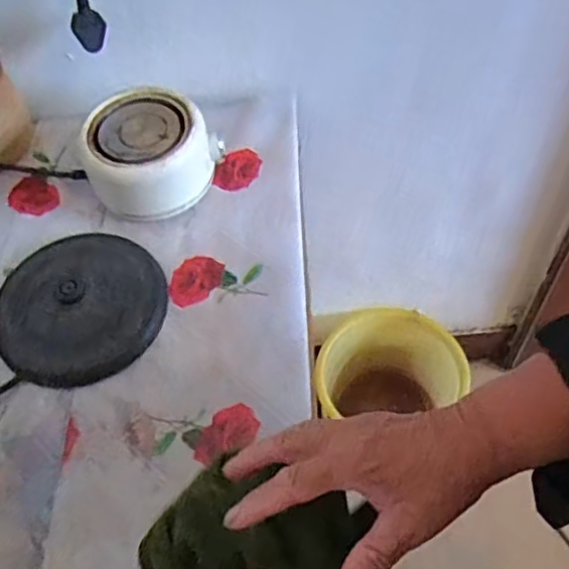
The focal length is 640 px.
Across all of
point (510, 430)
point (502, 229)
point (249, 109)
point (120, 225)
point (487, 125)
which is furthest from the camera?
point (502, 229)

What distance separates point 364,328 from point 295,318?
571mm

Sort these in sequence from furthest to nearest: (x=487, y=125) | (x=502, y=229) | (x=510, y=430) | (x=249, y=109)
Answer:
1. (x=502, y=229)
2. (x=487, y=125)
3. (x=249, y=109)
4. (x=510, y=430)

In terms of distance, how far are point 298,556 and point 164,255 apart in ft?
1.089

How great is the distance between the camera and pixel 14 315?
21.78 inches

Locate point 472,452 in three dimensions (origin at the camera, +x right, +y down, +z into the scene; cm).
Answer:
(9.5, 8.5, 31.4)

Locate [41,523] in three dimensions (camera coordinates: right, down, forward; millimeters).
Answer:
(-185, 182, 484)

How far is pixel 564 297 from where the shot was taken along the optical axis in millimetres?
1057

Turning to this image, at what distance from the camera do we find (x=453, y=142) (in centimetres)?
84.2

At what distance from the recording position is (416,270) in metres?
0.975

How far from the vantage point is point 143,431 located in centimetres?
51.0

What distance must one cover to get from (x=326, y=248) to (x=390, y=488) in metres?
0.634

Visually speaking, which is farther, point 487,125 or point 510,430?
point 487,125

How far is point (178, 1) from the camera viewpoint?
0.639 m

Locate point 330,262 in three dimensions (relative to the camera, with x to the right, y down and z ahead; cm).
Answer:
(6.9, -3.3, 95.0)

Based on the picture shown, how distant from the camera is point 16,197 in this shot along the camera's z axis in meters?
0.646

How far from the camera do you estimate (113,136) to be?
0.592 meters

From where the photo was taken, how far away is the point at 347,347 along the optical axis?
1112 mm

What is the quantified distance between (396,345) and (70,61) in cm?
70.5

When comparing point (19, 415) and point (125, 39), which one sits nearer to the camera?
point (19, 415)

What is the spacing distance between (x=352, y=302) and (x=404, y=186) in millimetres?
228

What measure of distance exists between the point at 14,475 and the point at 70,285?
16.3 centimetres
